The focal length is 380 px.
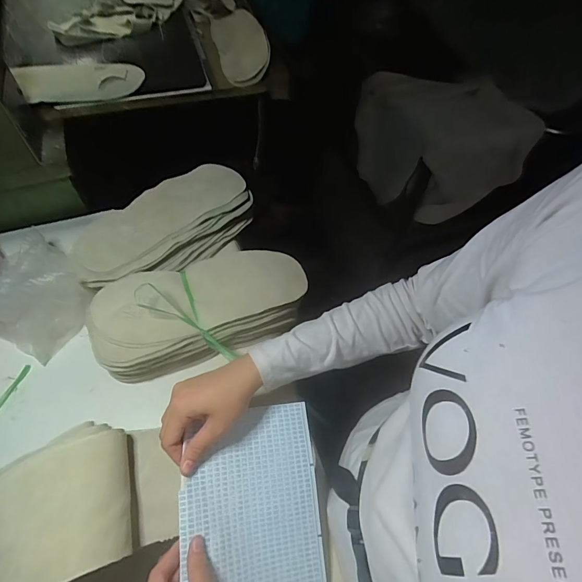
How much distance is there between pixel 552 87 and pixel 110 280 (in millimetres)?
1251

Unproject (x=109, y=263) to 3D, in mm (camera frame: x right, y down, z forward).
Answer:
(-257, -40, 537)

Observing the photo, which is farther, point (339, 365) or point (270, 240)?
point (270, 240)

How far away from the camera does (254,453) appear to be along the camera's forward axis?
0.402 metres

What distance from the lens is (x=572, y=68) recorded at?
104.3 cm

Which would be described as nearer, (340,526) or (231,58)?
(340,526)

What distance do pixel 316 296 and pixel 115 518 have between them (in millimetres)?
1385

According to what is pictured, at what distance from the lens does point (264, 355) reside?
1.263 feet

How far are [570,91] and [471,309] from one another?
114.2cm

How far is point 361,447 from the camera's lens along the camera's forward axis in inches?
15.43

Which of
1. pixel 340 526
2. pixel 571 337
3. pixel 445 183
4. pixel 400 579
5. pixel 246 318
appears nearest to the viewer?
pixel 571 337

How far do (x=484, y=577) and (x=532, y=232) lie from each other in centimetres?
18.8

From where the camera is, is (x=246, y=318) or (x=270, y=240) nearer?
(x=246, y=318)

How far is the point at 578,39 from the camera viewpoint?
1.045 metres

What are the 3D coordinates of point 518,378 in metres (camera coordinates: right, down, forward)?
(0.115, 0.045, 0.192)

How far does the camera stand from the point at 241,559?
361 millimetres

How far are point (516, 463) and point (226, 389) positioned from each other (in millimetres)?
256

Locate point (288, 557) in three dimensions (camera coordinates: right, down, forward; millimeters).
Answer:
(-2, 267, 378)

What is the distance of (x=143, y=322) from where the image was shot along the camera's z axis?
475mm

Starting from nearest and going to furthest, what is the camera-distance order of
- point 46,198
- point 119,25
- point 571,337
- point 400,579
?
point 571,337, point 400,579, point 46,198, point 119,25

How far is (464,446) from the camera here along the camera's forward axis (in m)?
0.197

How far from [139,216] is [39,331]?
0.704 ft

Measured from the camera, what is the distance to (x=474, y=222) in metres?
1.378
